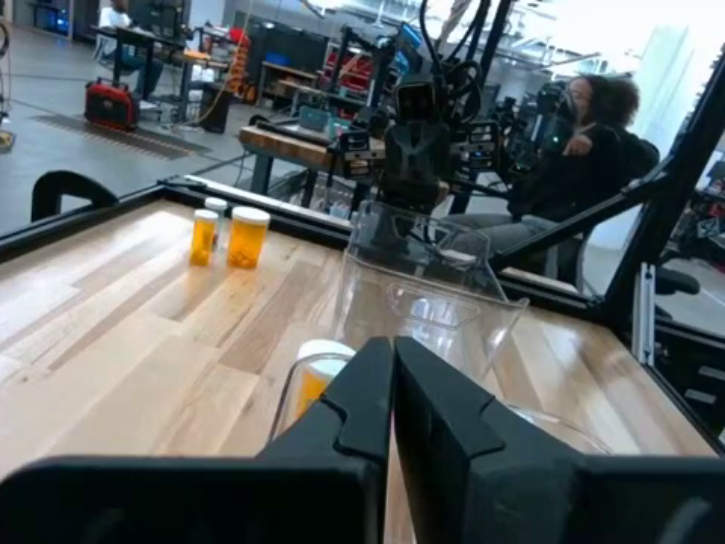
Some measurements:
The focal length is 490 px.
Prompt: Which one is closer up, the surface at 55,260 or the surface at 144,449?
Response: the surface at 144,449

Prompt: What is the direct line distance between the surface at 147,91 and the surface at 68,108 in centimetres? Round it. Don't use digits.
Response: ninety centimetres

Prompt: How far off is the surface at 147,91 from whoever took this picture in centimetres? Round it. Don't use digits.
Response: five hundred three centimetres

Prompt: The surface at 713,469 is how far from the camera in centimetres? Round it. Don't use digits.
Response: four centimetres

Prompt: Could you estimate how far the surface at 384,318 is from the camera in centimetres? Round it. Don't use digits.
Response: forty-five centimetres

Prompt: The surface at 68,108 or the surface at 139,198: which one is nearer the camera?
Response: the surface at 139,198

Prompt: How distant is the surface at 139,198 from the surface at 384,318 in centimetres? Round it. Don't use digits.
Response: forty-five centimetres

